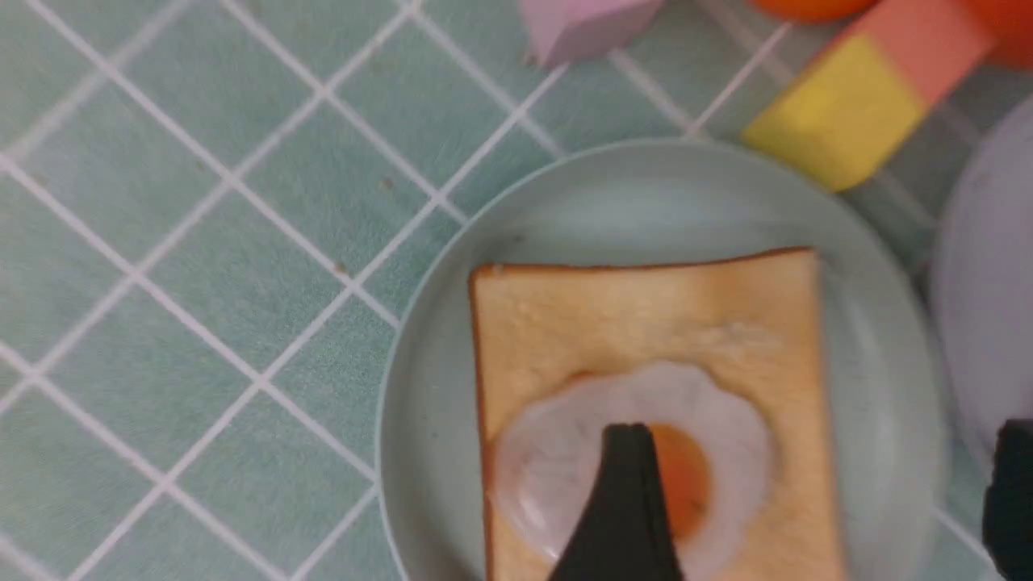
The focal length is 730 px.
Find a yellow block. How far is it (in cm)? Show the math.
Position in the image: (837, 123)
Edge pixels: (797, 79), (879, 165)
Size in the image = √((879 - 797)² + (165 - 79)²) = 119 px
True size ≈ 3.8 cm
Depth = focal length × true size / size in the image = 730 × 3.8 / 119 = 23.3 cm
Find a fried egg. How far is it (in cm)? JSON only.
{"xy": [712, 436], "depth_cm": 21.9}
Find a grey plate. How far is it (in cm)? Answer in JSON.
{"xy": [647, 202], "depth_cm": 25.0}
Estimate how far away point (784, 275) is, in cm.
23.0
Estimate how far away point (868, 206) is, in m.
0.27
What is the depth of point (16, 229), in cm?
22.2
